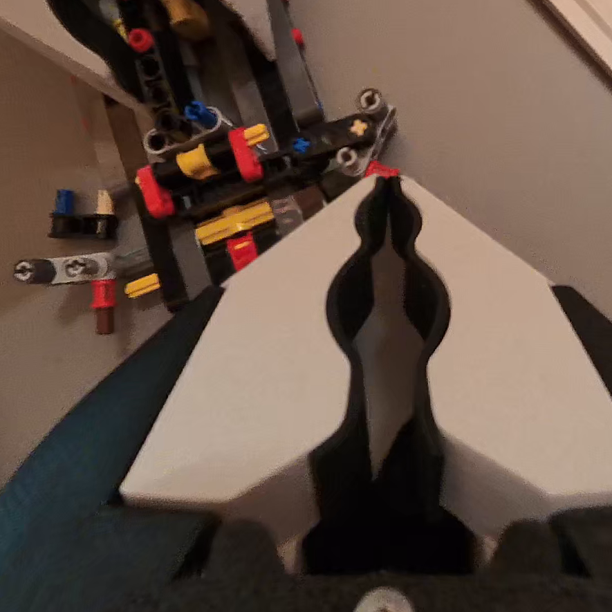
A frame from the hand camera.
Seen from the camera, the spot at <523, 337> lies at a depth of 82 mm.
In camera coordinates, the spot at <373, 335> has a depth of 165 mm.
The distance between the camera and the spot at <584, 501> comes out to 62 mm.
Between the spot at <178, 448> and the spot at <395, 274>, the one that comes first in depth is the spot at <178, 448>.
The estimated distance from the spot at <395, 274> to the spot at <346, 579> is 114 mm.
